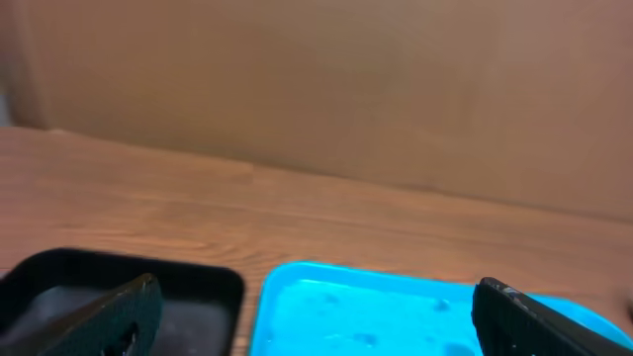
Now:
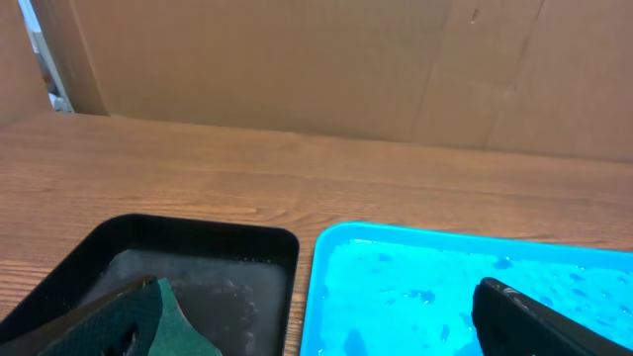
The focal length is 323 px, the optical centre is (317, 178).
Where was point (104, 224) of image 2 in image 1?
[30, 259]
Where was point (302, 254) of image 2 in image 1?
[248, 294]
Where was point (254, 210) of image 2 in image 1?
[203, 244]
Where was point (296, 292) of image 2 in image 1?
[240, 336]
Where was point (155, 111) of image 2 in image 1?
[105, 131]
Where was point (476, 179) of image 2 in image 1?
[422, 221]
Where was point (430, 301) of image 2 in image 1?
[374, 345]
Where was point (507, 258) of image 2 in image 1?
[446, 301]
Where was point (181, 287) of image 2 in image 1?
hidden
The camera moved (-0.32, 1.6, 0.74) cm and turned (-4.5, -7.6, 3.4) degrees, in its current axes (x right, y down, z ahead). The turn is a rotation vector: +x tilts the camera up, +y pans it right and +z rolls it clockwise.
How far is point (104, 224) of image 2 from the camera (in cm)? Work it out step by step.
Match in image 1: (30, 259)
Lens distortion: small
Without the rotation = (30, 259) rotated by (4.5, 7.6, -3.4) degrees = (107, 240)
Shift in y = 240 - 224 = 16 px
Pixels from centre = 240 - 178 = 62 px
Depth = (focal length * move down - pixels from centre * move ahead) / shift = (323 * 1.6 - 62 * 0.74) / 16 = (516.8 - 45.88) / 16 = 470.92 / 16 = 29.4 cm
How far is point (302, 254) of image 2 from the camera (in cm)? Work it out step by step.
Match in image 1: (248, 294)
Lens distortion: small
Without the rotation = (248, 294) rotated by (4.5, 7.6, -3.4) degrees = (299, 267)
Shift in y = 267 - 254 = 13 px
Pixels from centre = 267 - 178 = 89 px
Depth = (focal length * move down - pixels from centre * move ahead) / shift = (323 * 1.6 - 89 * 0.74) / 13 = (516.8 - 65.86) / 13 = 450.94 / 13 = 34.7 cm
